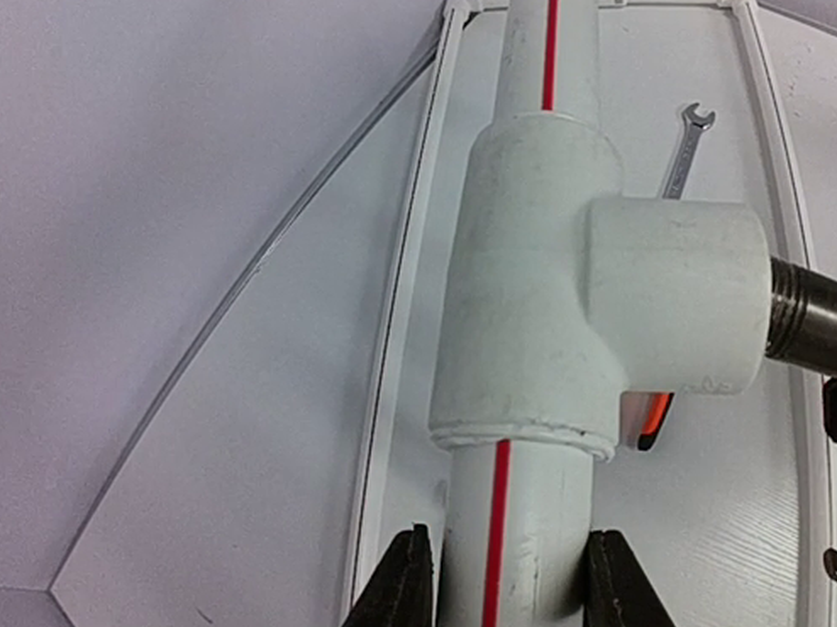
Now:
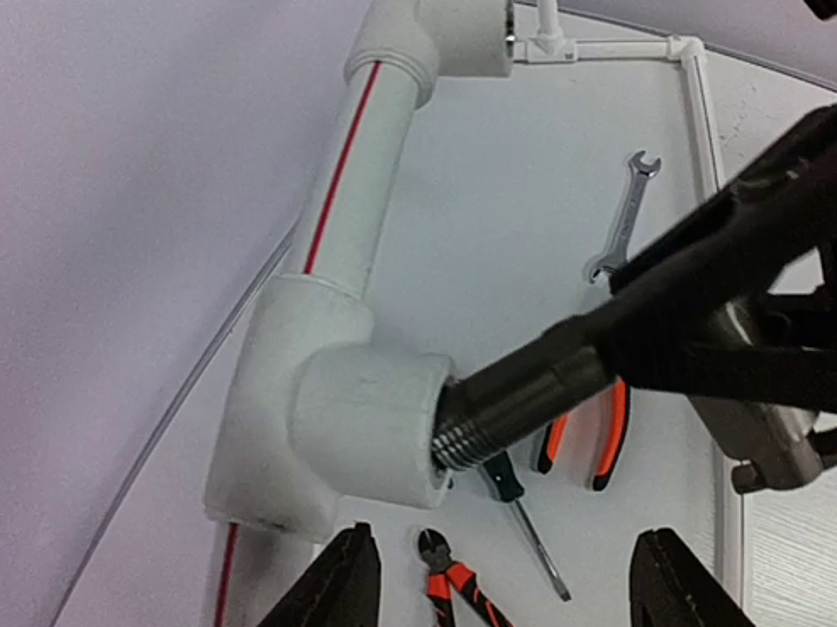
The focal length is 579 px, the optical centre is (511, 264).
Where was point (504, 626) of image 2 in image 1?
hidden
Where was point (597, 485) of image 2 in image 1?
[642, 445]
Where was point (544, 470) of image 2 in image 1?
hidden
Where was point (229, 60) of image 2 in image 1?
out of view
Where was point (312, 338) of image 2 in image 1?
moved
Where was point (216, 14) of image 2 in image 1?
out of view
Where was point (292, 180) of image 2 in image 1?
[328, 116]
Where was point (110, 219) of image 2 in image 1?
[137, 147]
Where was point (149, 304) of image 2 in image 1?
[174, 239]
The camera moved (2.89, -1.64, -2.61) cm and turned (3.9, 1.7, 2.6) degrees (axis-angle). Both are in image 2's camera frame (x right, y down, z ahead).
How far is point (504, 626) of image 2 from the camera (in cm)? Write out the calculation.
Match in image 1: hidden, so can't triangulate
Estimated depth ≈ 41.1 cm
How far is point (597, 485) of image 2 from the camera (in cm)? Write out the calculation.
Match in image 1: (642, 445)
Lens distortion: too large to triangulate
Estimated depth ≈ 46.8 cm
